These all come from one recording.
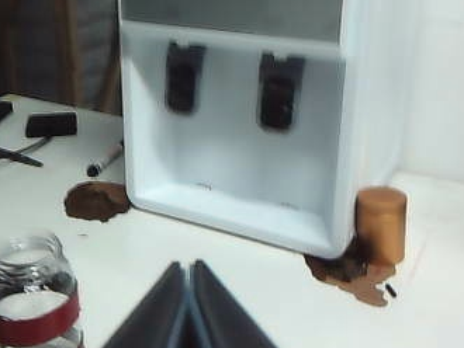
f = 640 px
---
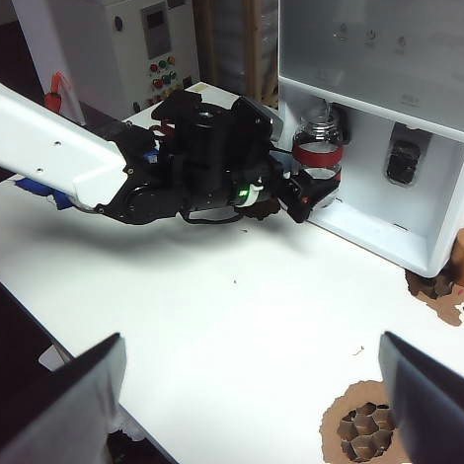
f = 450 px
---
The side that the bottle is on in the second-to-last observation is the left.
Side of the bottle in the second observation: right.
